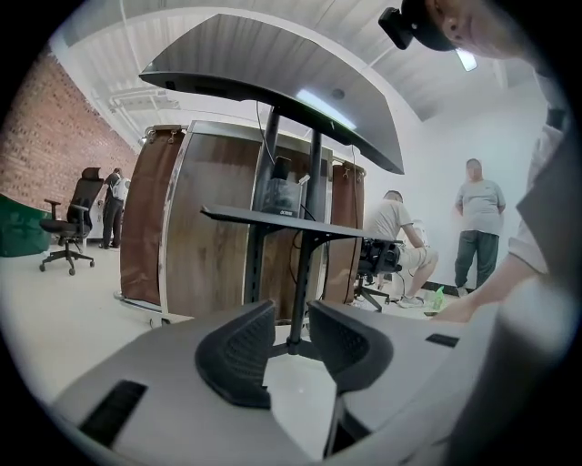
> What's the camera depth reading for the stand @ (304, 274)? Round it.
about 52 centimeters
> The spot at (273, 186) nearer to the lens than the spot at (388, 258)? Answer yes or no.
yes
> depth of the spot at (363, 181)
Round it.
about 83 centimeters
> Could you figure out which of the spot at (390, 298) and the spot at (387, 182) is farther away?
the spot at (387, 182)
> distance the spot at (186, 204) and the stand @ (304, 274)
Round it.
about 57 centimeters
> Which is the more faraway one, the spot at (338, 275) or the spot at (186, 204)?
the spot at (338, 275)
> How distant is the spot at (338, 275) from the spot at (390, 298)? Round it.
about 109 centimeters
